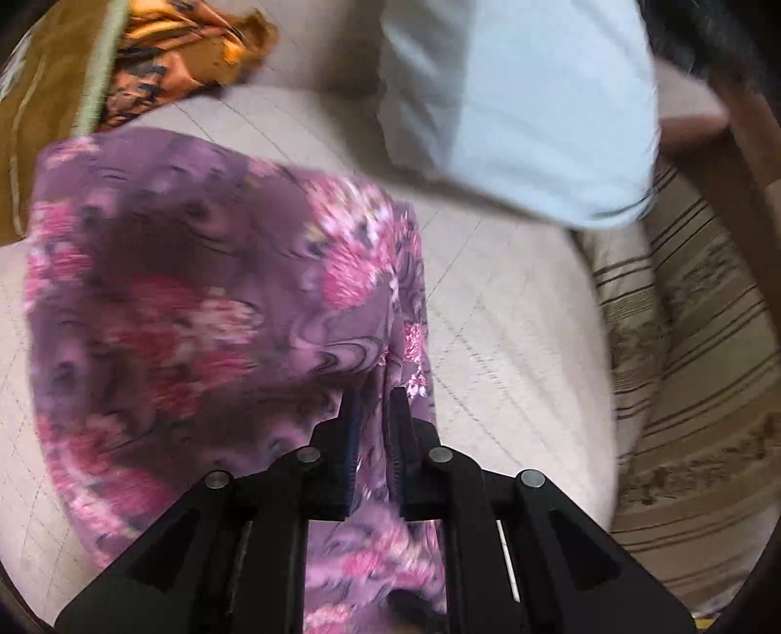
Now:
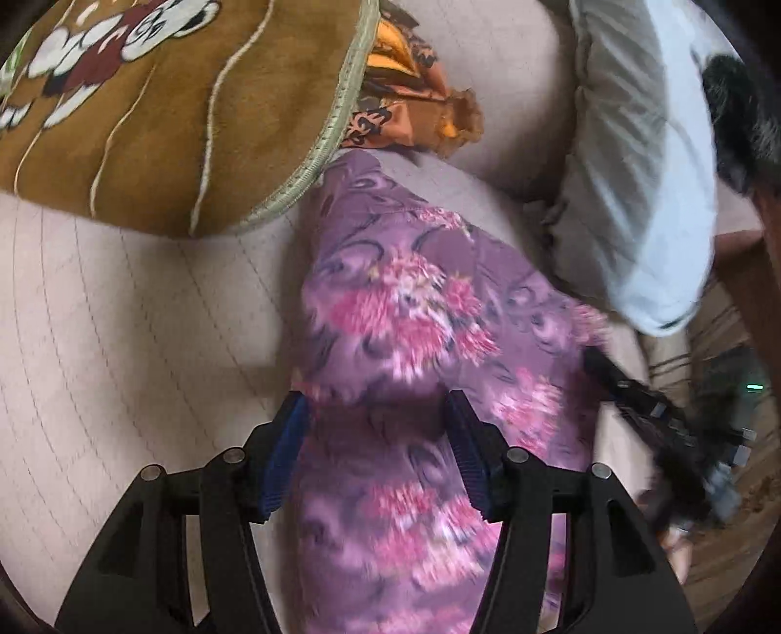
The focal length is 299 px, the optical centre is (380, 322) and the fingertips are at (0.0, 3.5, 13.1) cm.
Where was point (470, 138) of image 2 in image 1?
[261, 53]
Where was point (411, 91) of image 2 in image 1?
[178, 41]
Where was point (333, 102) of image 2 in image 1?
[82, 94]
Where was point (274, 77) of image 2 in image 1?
[47, 100]
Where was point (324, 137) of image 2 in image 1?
[76, 126]
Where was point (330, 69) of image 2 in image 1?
[79, 70]
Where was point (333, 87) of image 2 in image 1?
[81, 83]
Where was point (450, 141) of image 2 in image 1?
[242, 64]
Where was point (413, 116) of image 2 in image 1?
[187, 60]
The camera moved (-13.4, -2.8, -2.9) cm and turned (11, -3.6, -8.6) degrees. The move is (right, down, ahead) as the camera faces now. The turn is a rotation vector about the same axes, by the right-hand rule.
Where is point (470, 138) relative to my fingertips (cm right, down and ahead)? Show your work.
Same point in image 1: (261, 53)
Lens distortion: too large to triangulate
Depth ≈ 22.9 cm
Right of the camera ≈ 8.3 cm
Down from the camera ≈ -16.9 cm
Offset = (right, down, depth) − fingertips = (8.3, -16.9, 22.9) − (0.0, 3.5, 13.1) = (8.3, -20.4, 9.8) cm
Would the fingertips close on that exact spot? no
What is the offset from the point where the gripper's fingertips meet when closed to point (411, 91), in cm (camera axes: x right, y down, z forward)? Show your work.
Same point in image 1: (178, 41)
Lens distortion: too large to triangulate
Depth ≈ 17.8 cm
Right of the camera ≈ 2.4 cm
Down from the camera ≈ -17.7 cm
Offset = (right, down, depth) − fingertips = (2.4, -17.7, 17.8) − (0.0, 3.5, 13.1) = (2.4, -21.2, 4.7) cm
Would the fingertips close on that exact spot? no
